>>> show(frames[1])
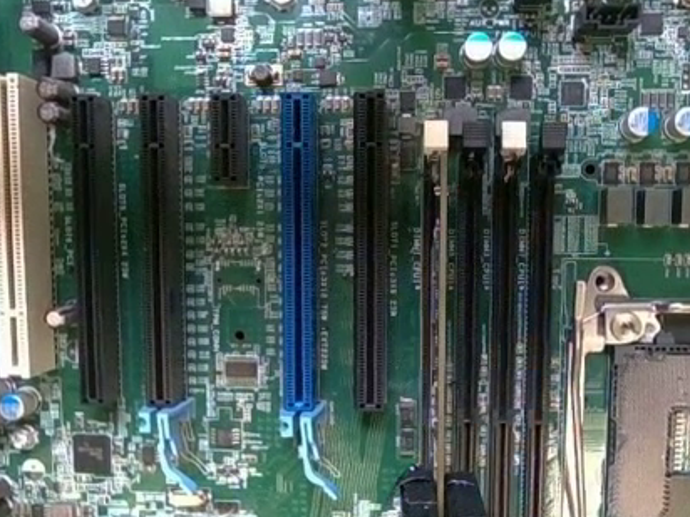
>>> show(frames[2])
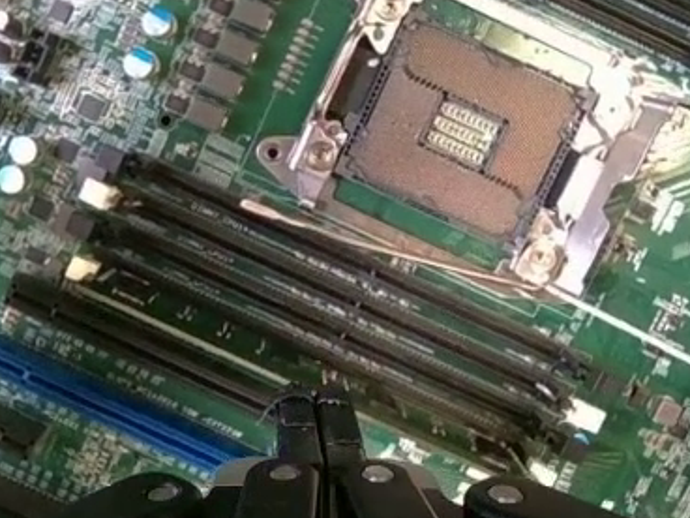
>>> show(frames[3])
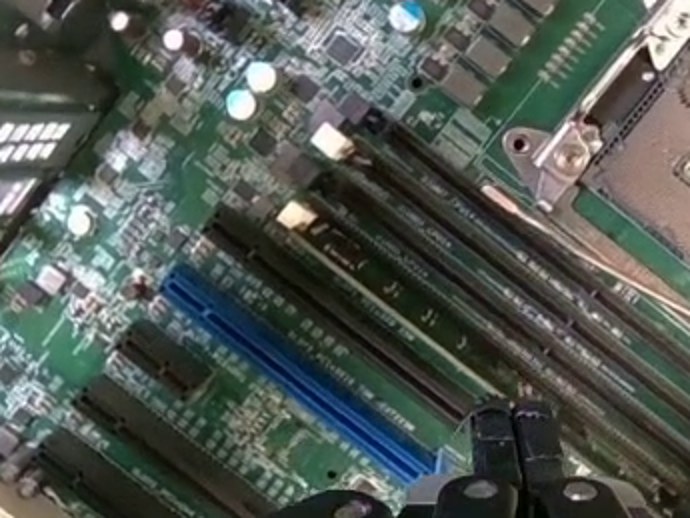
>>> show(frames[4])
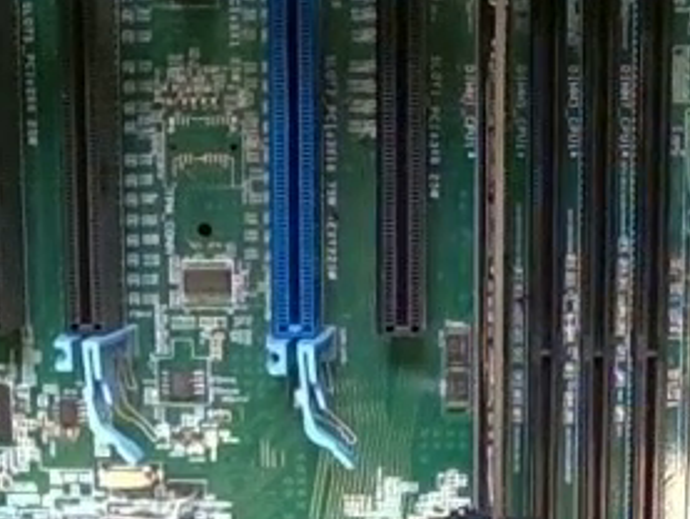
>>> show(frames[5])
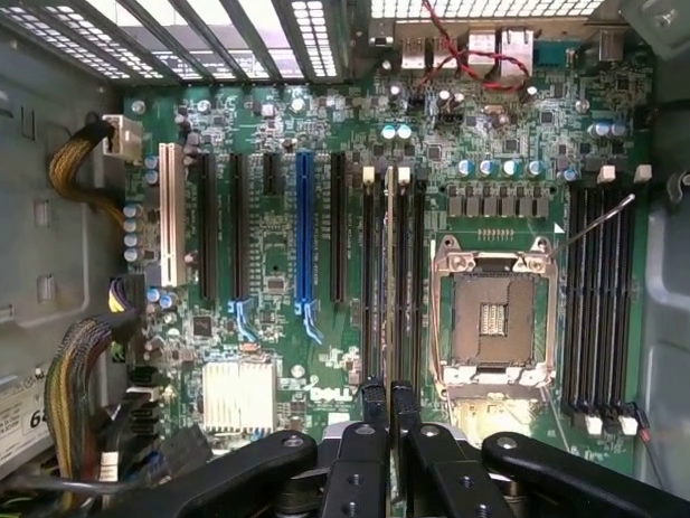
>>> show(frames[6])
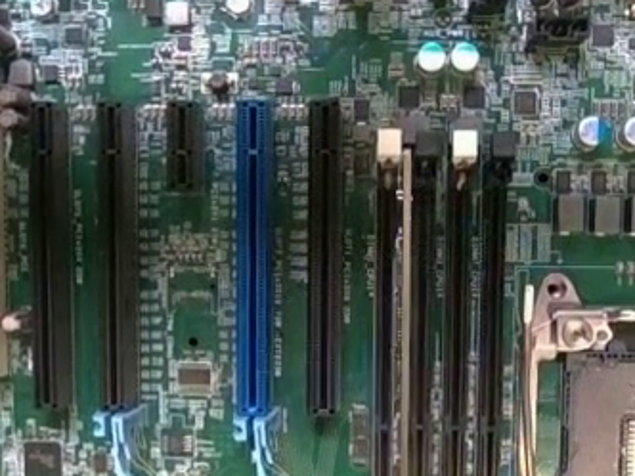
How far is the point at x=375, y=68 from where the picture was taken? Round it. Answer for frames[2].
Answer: About 21 centimeters.
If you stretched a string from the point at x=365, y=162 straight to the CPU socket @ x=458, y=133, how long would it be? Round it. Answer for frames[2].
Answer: About 3 centimeters.
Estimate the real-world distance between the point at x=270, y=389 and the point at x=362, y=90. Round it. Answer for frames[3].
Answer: About 9 centimeters.
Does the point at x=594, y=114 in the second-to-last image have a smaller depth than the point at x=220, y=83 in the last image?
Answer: No.
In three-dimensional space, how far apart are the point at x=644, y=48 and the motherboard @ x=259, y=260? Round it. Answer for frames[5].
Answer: About 26 centimeters.
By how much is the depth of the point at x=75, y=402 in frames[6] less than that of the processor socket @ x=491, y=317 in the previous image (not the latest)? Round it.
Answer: 4 centimeters.
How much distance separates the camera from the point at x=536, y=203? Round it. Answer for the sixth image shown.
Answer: About 22 centimeters.
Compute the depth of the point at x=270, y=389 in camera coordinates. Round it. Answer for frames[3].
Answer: About 23 centimeters.
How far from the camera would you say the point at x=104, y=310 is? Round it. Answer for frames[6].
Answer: About 22 centimeters.
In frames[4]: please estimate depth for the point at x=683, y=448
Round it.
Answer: About 19 centimeters.
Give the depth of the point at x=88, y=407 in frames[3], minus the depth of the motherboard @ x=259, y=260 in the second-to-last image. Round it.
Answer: -5 centimeters.
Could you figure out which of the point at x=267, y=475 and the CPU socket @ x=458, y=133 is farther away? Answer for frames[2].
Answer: The CPU socket @ x=458, y=133.
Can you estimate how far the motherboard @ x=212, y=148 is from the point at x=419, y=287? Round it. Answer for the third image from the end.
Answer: About 5 centimeters.
